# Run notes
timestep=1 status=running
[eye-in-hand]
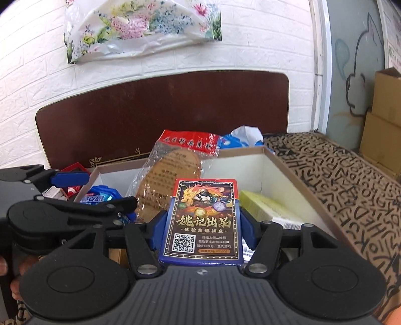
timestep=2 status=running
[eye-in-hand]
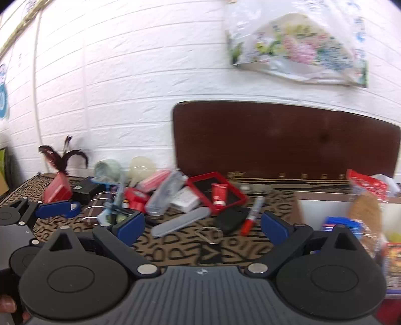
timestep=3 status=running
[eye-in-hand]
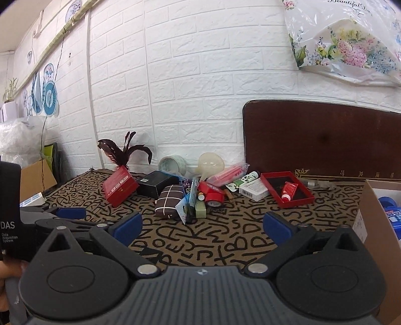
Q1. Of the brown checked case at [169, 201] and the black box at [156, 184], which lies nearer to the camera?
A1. the brown checked case

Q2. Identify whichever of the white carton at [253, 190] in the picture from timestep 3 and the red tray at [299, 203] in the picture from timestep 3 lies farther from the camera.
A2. the white carton

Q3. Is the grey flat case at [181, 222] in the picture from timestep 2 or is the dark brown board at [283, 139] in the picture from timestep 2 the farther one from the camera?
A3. the dark brown board

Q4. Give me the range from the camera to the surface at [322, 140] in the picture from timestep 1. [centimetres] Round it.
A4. 57 cm

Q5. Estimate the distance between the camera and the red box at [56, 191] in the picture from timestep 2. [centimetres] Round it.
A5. 39 cm

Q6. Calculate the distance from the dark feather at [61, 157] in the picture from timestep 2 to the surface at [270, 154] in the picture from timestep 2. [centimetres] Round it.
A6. 69 cm

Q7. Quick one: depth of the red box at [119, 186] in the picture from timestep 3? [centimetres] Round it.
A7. 48 cm

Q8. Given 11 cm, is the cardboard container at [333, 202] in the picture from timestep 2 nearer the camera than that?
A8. nope

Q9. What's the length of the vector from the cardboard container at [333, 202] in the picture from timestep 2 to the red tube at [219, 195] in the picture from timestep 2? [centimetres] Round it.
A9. 26 cm

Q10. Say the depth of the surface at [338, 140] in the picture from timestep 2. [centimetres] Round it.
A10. 45 cm

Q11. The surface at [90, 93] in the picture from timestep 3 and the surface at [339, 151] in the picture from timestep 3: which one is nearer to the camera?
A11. the surface at [339, 151] in the picture from timestep 3

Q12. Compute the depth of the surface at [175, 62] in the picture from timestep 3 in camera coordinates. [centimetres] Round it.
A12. 52 cm

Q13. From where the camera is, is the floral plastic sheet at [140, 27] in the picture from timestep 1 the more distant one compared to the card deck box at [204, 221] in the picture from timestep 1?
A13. yep

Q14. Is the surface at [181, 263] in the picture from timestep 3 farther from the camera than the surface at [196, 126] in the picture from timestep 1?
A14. nope

